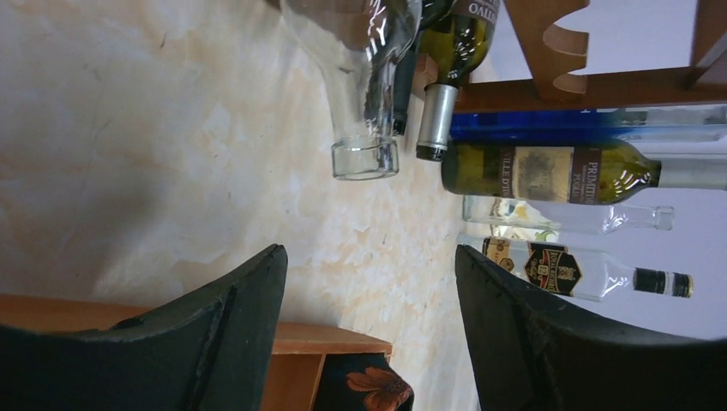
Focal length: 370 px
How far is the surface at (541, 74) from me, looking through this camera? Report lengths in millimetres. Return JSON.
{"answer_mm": 284}

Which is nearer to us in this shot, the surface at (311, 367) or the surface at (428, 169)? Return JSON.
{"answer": "surface at (311, 367)"}

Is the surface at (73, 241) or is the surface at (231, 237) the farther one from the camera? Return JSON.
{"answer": "surface at (231, 237)"}

